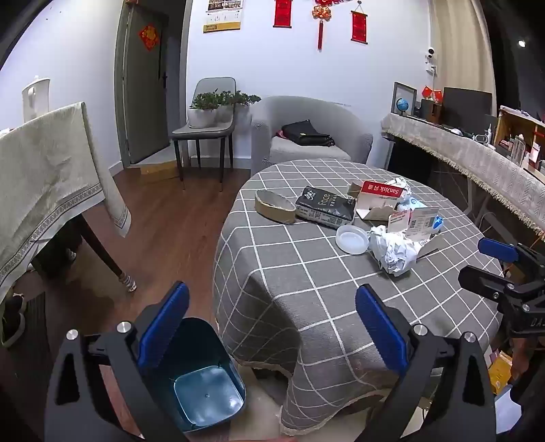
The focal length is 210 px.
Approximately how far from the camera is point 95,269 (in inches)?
29.41

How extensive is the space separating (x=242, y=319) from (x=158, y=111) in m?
2.874

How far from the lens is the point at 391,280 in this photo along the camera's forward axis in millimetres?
179

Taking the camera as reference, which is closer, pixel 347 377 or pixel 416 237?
pixel 347 377

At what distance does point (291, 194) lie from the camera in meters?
0.314

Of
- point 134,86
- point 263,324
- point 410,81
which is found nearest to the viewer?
point 263,324

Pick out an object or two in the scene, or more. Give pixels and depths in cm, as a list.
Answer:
- round table (307, 299): 16.1 cm
- blue bin (201, 384): 44.6 cm
- shallow translucent plastic lid (353, 239): 22.5 cm

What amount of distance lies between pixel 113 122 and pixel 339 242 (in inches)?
94.81

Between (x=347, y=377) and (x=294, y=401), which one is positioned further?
(x=294, y=401)

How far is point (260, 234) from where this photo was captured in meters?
0.229

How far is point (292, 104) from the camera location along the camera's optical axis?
138.6 centimetres

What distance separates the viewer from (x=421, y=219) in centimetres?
21.0

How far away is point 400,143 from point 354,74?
0.672 metres

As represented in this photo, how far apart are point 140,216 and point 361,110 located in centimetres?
184.4

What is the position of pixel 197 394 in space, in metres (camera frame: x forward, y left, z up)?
(0.417, 0.206, -0.476)

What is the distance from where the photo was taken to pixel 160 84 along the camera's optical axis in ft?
6.474

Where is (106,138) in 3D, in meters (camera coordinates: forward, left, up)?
(1.487, 1.662, 0.883)

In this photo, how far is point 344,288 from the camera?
0.172 meters
